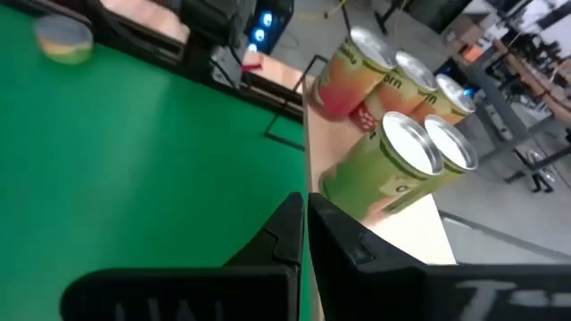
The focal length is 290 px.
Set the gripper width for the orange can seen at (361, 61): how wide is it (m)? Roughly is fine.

0.06

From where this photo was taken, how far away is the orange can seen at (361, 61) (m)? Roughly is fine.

0.32

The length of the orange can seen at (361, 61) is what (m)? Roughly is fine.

0.12

